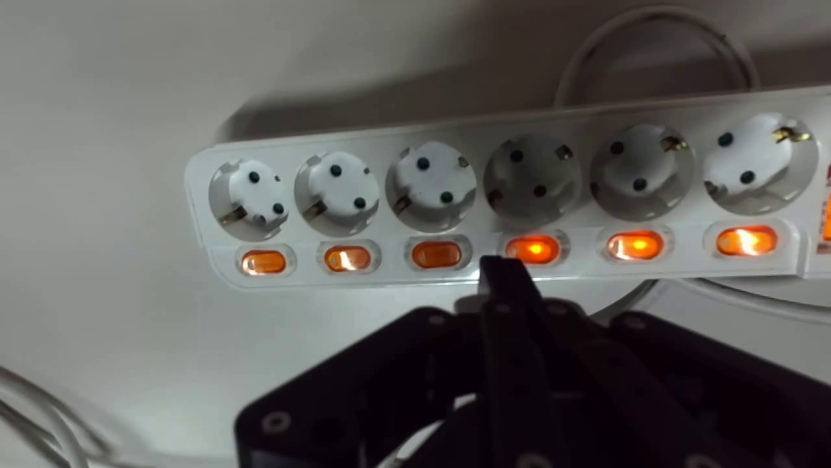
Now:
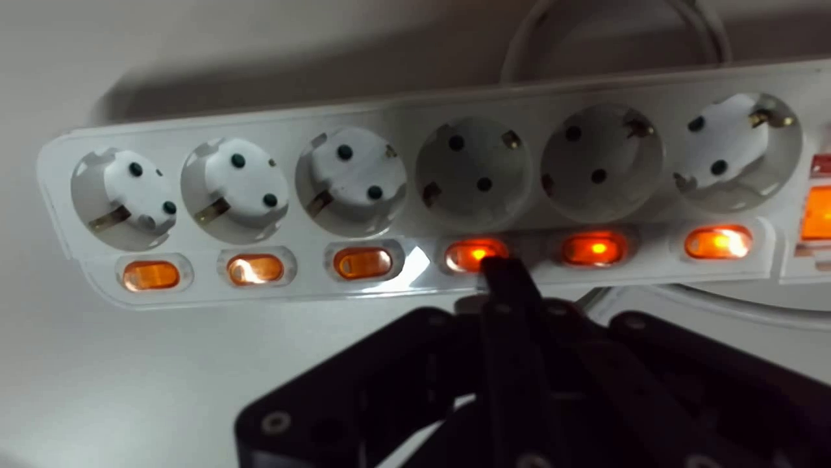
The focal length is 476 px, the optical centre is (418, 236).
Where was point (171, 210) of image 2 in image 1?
[279, 211]
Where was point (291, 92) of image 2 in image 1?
[377, 115]
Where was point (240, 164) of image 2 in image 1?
[337, 173]
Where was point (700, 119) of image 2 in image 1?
[728, 136]
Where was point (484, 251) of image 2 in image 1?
[540, 246]
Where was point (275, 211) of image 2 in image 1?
[363, 212]
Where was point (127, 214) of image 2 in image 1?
[244, 213]
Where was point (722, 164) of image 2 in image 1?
[750, 174]
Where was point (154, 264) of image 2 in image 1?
[266, 253]
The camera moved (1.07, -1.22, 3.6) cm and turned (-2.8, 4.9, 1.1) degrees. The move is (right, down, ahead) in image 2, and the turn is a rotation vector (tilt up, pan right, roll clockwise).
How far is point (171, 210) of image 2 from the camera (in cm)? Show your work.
Same point in image 1: (279, 211)
Lens distortion: small
Corrected for the turn = (279, 211) rotated by (2.8, -4.9, -1.1) degrees = (232, 190)
Parallax in x = 232 - 171 = 61 px
Pixels from centre = 232 - 418 = -186 px
Depth = (focal length * move right - pixels from centre * move ahead) / parallax = (476 * 1.07 - (-186) * 3.6) / 61 = (509.32 - (-669.6)) / 61 = 1178.92 / 61 = 19.3 cm
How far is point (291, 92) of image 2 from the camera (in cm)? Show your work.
Same point in image 1: (377, 115)
Lens distortion: small
Corrected for the turn = (377, 115) rotated by (2.8, -4.9, -1.1) degrees = (332, 90)
Parallax in x = 332 - 291 = 41 px
Pixels from centre = 332 - 418 = -86 px
Depth = (focal length * move right - pixels from centre * move ahead) / parallax = (476 * 1.07 - (-86) * 3.6) / 41 = (509.32 - (-309.6)) / 41 = 818.92 / 41 = 20.0 cm
